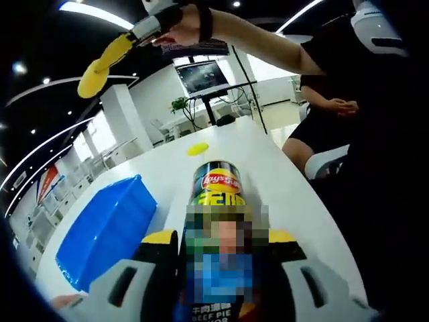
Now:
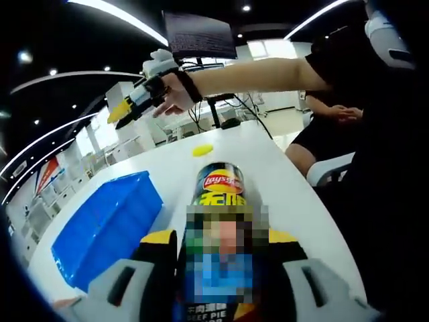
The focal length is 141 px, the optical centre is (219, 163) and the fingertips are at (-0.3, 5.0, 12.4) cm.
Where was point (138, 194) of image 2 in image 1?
[132, 197]
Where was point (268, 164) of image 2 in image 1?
[265, 161]
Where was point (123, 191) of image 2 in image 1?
[118, 196]
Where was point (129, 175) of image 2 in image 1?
[124, 180]
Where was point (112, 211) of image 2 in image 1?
[109, 215]
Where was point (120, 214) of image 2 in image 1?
[117, 217]
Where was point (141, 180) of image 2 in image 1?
[134, 184]
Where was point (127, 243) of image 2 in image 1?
[125, 245]
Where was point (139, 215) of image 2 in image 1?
[135, 217]
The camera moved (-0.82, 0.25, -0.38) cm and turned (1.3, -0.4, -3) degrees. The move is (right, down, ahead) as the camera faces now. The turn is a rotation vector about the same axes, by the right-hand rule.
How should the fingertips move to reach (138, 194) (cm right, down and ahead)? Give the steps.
In image 1: (132, 197)
Lens distortion: too large to triangulate
Depth by eye ≈ 19.6 cm
Right of the camera ≈ -12.9 cm
Down from the camera ≈ 4.9 cm
From the fingertips = (right, down, depth) − fingertips = (-12.9, 4.9, 19.6) − (-0.3, 5.0, 12.4) = (-12.6, -0.1, 7.2) cm
Between the fingers? no
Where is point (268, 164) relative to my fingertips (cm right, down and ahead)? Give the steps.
In image 1: (265, 161)
Lens distortion: small
Without the rotation = (265, 161) rotated by (-1.3, 0.4, 3) degrees = (266, 167)
Parallax in y = 167 − 164 = 3 px, too small to triangulate
Depth by eye ≈ 26.9 cm
Right of the camera ≈ 9.8 cm
Down from the camera ≈ 0.3 cm
From the fingertips = (right, down, depth) − fingertips = (9.8, 0.3, 26.9) − (-0.3, 5.0, 12.4) = (10.1, -4.7, 14.5) cm
Between the fingers? no
